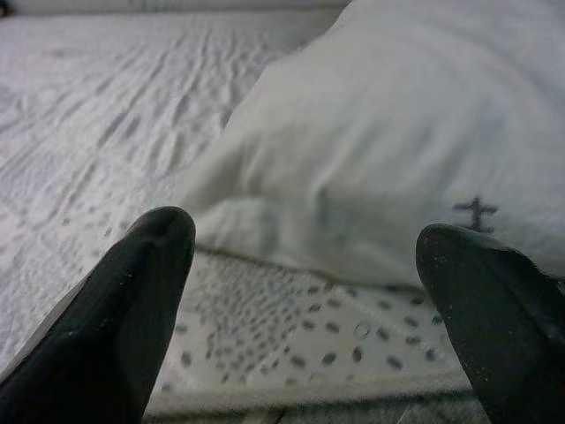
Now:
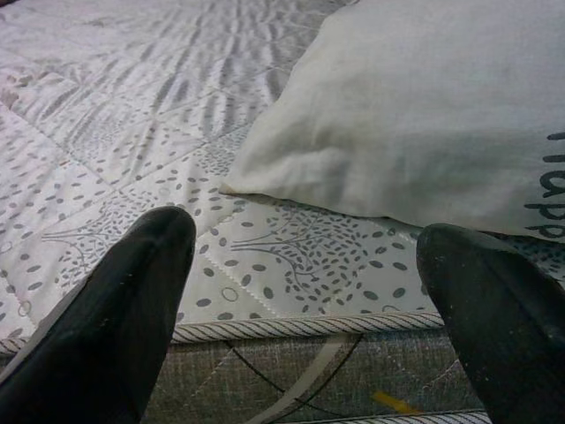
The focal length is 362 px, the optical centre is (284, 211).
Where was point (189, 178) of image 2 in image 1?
[121, 223]
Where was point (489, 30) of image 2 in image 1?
[414, 88]
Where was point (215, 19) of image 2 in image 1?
[180, 56]
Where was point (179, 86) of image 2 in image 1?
[130, 122]
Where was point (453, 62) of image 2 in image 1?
[380, 117]
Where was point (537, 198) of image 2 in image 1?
hidden
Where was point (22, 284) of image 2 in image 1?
out of view
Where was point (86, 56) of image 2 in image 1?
[38, 87]
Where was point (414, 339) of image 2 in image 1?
[341, 415]
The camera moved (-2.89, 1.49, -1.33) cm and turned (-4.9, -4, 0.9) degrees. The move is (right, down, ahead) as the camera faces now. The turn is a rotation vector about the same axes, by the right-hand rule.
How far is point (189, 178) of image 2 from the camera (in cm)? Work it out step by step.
In image 1: (121, 223)
Lens distortion: small
Without the rotation = (121, 223) rotated by (4.9, 4, -0.9) degrees = (150, 194)
Shift in x = 150 - 189 = -39 px
Pixels from centre = 150 - 284 = -134 px
Depth = (focal length * move right - pixels from centre * move ahead) / shift = (362 * (-2.89) - (-134) * (-1.33)) / (-39) = (-1046.18 - 178.22) / (-39) = -1224.4 / (-39) = 31.4 cm
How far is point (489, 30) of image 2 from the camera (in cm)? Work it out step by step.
In image 1: (414, 88)
Lens distortion: small
Without the rotation = (414, 88) rotated by (4.9, 4, -0.9) degrees = (446, 46)
Shift in x = 446 - 489 = -43 px
Pixels from centre = 446 - 284 = 162 px
Depth = (focal length * move right - pixels from centre * move ahead) / shift = (362 * (-2.89) - 162 * (-1.33)) / (-43) = (-1046.18 - (-215.46)) / (-43) = -830.72 / (-43) = 19.3 cm
